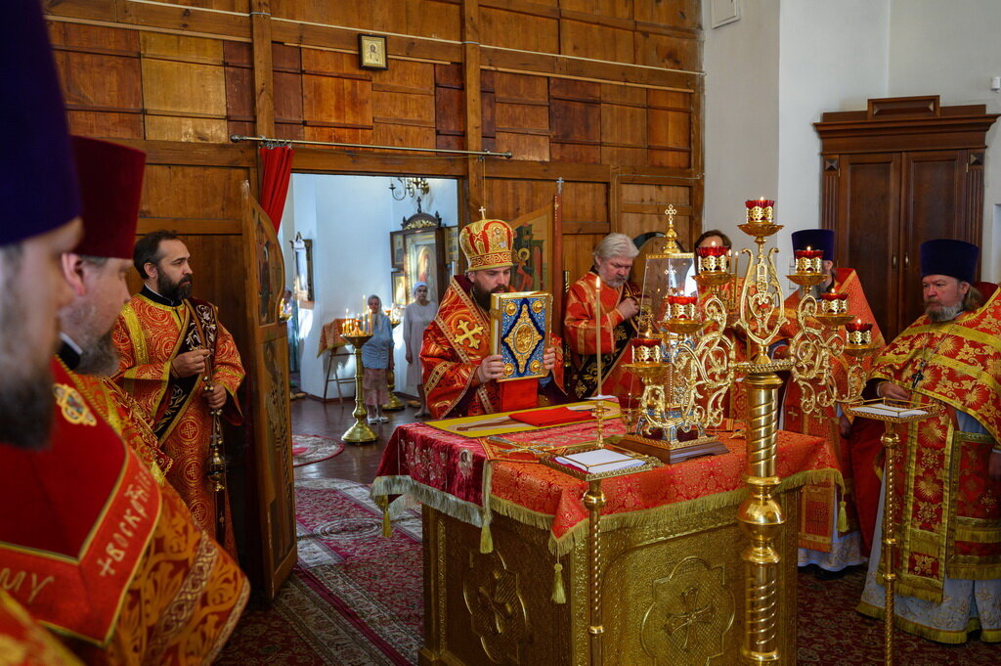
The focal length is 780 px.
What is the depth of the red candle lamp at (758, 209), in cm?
216.4
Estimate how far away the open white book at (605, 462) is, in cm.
227.1
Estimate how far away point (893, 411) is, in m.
2.701
